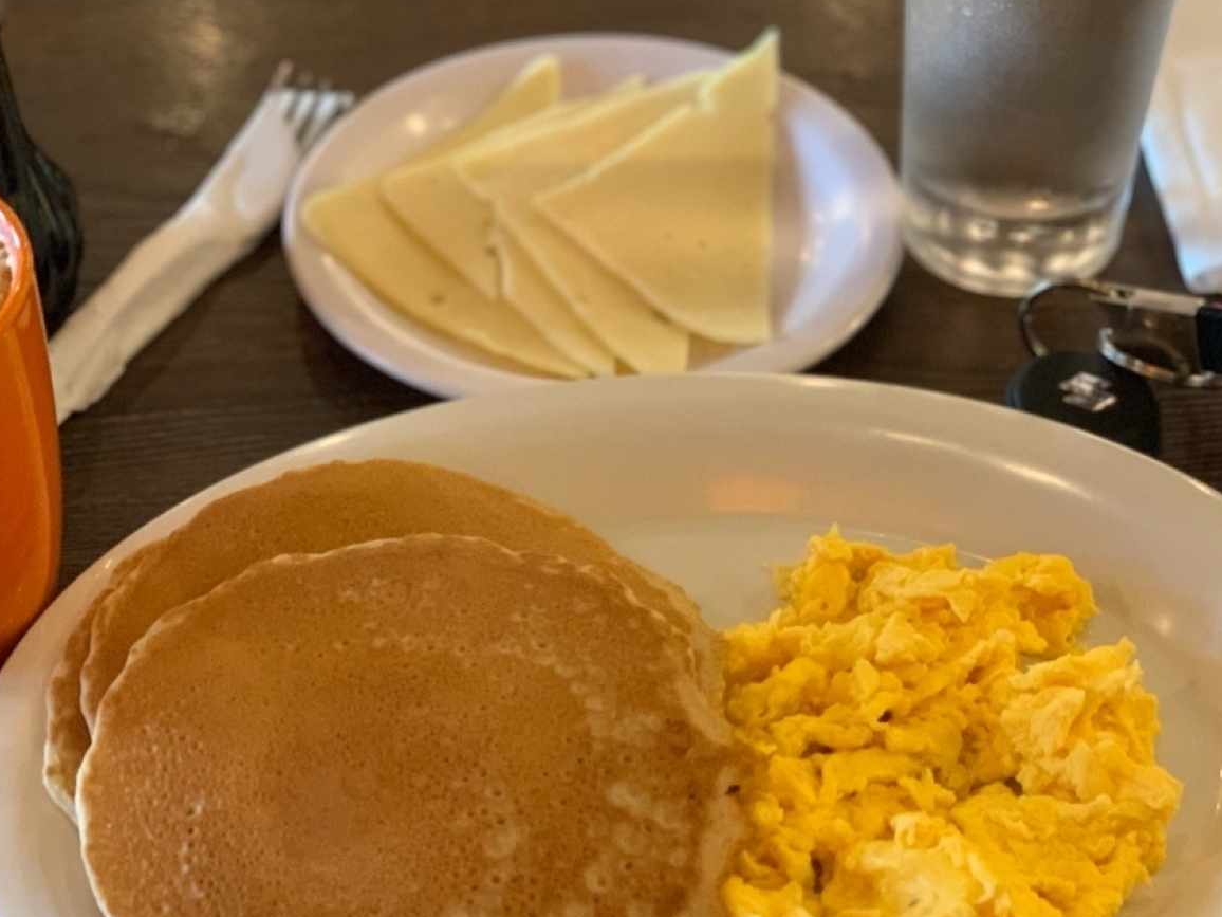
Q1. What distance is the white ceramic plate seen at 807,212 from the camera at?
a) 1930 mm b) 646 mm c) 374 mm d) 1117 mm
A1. b

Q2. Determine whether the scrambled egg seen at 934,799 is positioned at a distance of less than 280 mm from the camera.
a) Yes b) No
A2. b

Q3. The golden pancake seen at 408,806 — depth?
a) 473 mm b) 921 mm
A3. a

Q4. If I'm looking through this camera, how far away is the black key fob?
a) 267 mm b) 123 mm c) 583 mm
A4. c

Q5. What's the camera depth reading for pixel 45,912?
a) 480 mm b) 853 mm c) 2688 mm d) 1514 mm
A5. a

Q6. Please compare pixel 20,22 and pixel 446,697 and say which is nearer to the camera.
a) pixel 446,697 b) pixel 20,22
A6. a

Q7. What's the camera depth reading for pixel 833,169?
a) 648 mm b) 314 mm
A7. a

